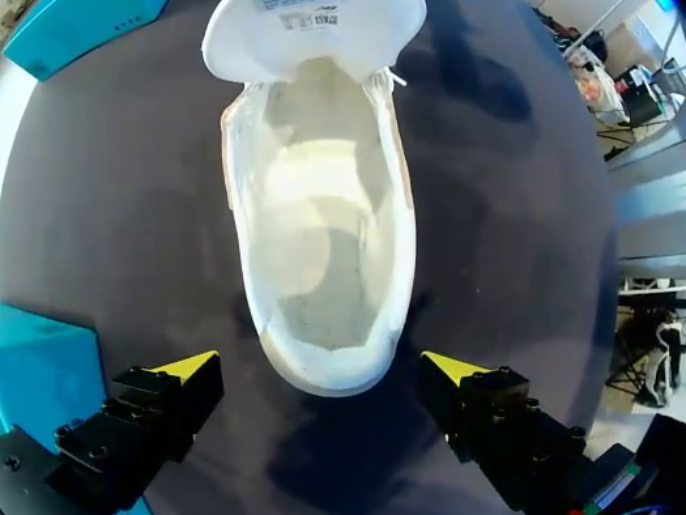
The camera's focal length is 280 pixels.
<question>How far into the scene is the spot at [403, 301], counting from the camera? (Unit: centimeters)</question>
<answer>12.5 centimeters</answer>
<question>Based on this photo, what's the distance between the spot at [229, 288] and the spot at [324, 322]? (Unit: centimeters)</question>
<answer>7.9 centimeters</answer>
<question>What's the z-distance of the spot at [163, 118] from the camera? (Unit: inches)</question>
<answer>8.0 inches</answer>
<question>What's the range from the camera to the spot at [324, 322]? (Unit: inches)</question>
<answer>7.9 inches</answer>
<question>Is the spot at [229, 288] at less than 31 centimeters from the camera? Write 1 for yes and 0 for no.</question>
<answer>1</answer>
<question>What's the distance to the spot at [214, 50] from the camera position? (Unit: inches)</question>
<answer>2.5 inches</answer>
